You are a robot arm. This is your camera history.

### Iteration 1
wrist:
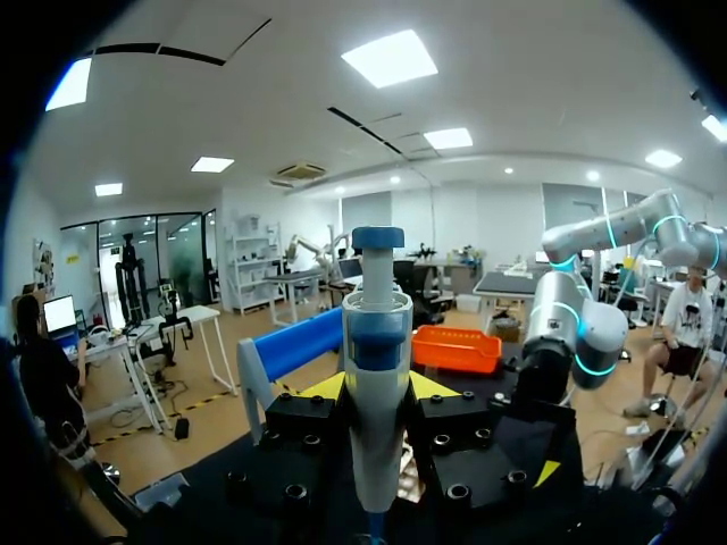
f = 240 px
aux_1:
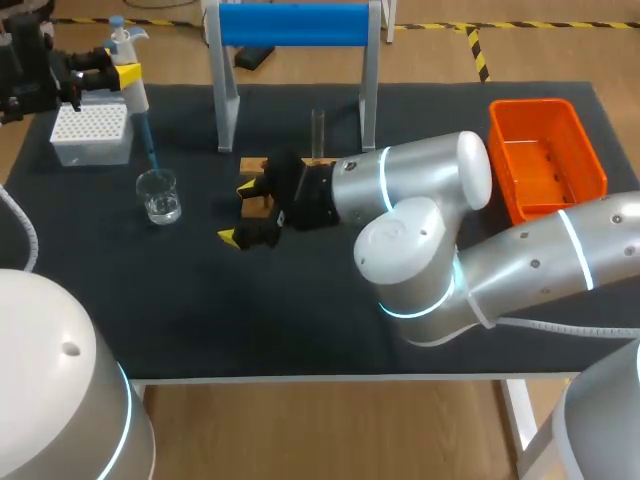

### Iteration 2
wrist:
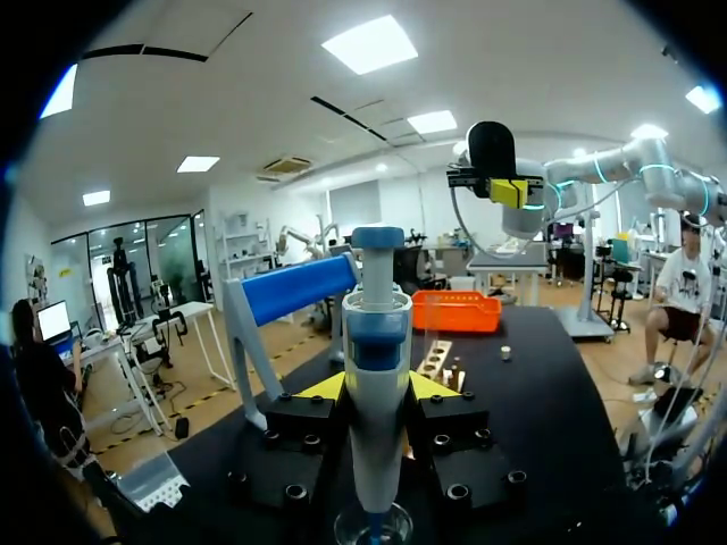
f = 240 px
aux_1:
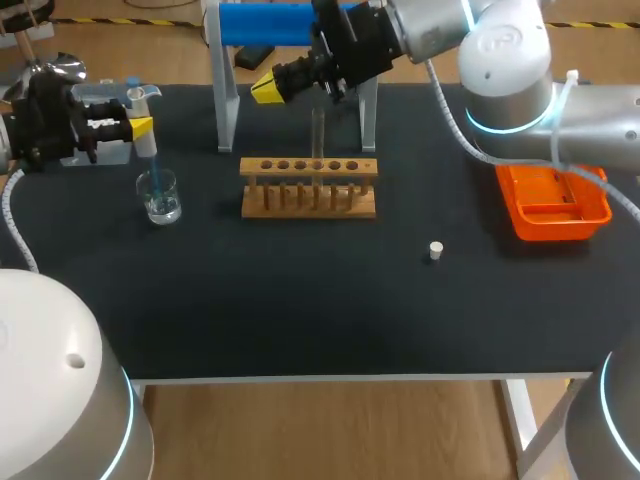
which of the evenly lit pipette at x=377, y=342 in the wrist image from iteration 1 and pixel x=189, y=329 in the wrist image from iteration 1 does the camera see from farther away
Pixel x=189, y=329 in the wrist image from iteration 1
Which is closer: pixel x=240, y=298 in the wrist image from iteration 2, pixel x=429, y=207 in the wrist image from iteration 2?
Pixel x=240, y=298 in the wrist image from iteration 2
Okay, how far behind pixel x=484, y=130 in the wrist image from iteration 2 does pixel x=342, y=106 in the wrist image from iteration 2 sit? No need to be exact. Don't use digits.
One hundred ninety-two centimetres
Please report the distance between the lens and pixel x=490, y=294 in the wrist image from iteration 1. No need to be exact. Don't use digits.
One hundred eighty centimetres
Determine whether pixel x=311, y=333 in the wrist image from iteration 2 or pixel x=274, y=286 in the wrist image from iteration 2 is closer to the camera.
Pixel x=274, y=286 in the wrist image from iteration 2
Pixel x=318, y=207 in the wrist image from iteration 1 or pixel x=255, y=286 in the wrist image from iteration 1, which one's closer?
Pixel x=255, y=286 in the wrist image from iteration 1
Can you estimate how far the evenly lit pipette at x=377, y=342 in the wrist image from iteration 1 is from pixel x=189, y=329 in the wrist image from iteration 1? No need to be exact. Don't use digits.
One hundred seventy-eight centimetres
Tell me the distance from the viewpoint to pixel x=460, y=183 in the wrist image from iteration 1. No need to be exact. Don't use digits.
Four hundred ninety-one centimetres
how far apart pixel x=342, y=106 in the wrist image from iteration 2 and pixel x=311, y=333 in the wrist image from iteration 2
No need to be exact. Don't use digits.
Two hundred seventy-two centimetres
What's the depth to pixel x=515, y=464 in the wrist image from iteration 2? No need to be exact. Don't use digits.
Twenty-two centimetres
